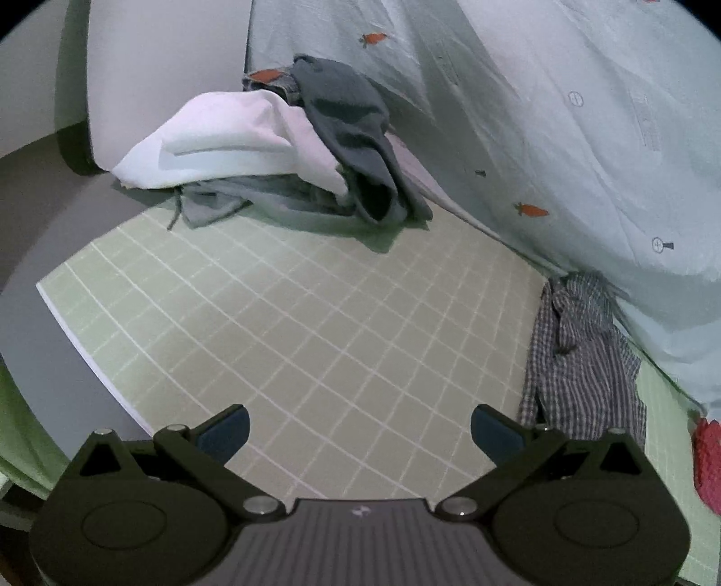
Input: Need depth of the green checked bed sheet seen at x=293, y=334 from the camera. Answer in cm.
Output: 34.9
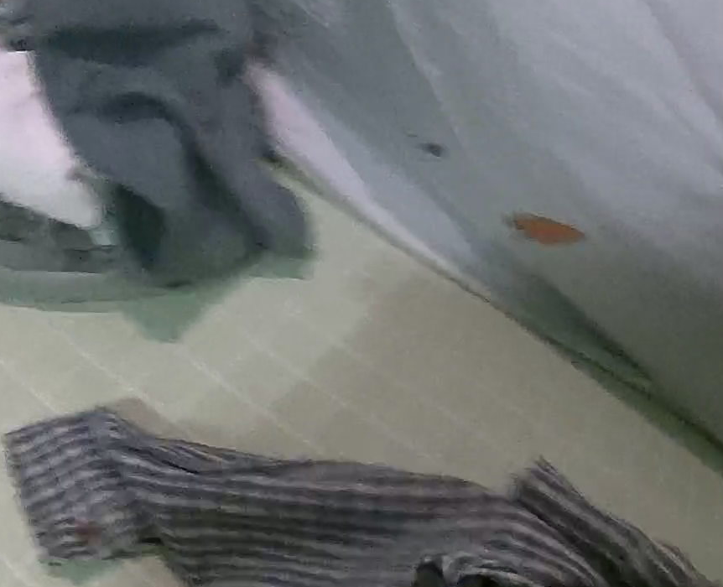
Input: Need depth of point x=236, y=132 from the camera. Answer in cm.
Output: 48.5
